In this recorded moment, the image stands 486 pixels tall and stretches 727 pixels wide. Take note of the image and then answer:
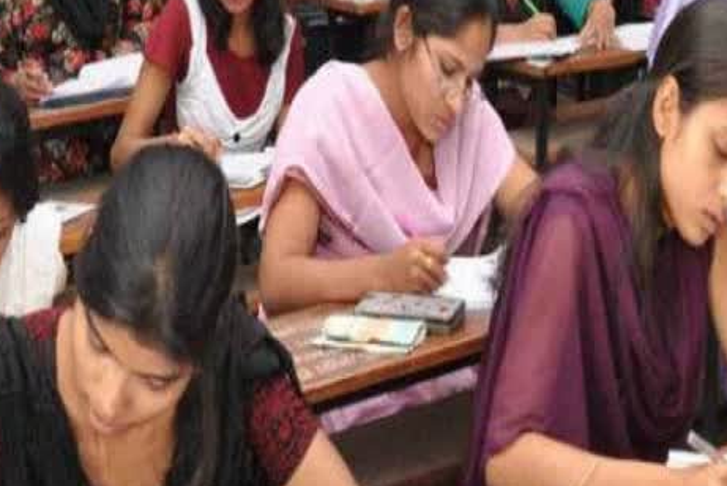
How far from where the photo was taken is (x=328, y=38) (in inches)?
218

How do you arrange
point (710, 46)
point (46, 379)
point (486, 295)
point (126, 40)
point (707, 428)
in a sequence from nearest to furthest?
point (46, 379), point (710, 46), point (486, 295), point (707, 428), point (126, 40)

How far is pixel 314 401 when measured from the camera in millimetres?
2252

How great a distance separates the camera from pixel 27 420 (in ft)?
5.18

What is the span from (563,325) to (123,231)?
650 millimetres

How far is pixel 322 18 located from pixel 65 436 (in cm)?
402

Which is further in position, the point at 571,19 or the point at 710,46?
the point at 571,19

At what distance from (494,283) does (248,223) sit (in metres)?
1.07

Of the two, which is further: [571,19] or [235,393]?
[571,19]

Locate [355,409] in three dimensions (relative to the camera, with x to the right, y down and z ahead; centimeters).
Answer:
(-1, 27, 261)

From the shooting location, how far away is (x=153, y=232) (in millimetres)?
1431

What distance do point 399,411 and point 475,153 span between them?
0.46 m

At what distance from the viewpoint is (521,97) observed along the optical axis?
483 centimetres

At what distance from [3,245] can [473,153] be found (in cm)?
91

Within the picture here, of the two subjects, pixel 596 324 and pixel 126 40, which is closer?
pixel 596 324

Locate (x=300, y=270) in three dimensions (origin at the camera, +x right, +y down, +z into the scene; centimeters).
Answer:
(-10, 4, 253)

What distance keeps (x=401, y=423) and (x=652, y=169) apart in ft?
2.78

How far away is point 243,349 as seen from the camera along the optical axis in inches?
65.8

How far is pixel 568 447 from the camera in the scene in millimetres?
1828

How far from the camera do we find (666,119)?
6.37 ft

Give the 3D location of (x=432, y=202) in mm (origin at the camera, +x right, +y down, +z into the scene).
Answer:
(116, -67, 2724)

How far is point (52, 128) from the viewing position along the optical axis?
3.78 meters

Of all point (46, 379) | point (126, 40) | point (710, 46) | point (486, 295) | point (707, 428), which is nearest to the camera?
point (46, 379)
